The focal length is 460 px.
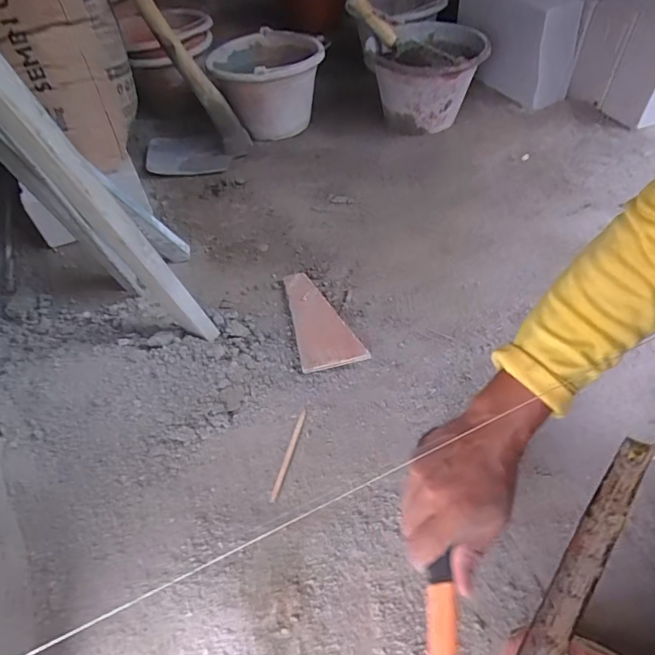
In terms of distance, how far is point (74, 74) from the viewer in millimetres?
773

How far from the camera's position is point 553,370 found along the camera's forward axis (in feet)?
1.290

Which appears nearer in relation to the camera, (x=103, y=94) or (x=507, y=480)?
(x=507, y=480)

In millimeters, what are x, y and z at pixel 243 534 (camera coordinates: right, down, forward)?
(-93, 228, 510)

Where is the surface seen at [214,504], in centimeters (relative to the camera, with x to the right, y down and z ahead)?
(-13.2, 20.6, 54.1)

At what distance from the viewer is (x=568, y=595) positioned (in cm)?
19.8

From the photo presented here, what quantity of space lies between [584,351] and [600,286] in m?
0.055

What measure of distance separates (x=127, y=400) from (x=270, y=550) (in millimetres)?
256

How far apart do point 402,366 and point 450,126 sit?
680 millimetres

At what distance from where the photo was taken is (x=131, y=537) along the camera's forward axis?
0.519 metres

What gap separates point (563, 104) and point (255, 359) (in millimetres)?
984

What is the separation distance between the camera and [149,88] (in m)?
1.064

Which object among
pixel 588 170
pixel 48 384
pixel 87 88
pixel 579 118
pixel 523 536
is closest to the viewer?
pixel 523 536

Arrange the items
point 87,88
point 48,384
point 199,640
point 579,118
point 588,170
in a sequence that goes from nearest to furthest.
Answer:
point 199,640
point 48,384
point 87,88
point 588,170
point 579,118

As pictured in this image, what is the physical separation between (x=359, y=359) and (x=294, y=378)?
0.310 feet

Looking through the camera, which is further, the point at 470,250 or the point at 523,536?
the point at 470,250

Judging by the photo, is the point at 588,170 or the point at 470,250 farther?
the point at 588,170

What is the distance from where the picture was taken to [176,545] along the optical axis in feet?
1.682

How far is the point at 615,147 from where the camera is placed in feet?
3.213

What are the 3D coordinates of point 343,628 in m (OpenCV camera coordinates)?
(0.016, 0.295, 0.455)

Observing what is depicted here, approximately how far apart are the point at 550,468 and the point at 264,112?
87.8 cm

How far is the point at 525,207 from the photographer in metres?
0.879

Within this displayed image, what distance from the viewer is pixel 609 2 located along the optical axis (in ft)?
3.155
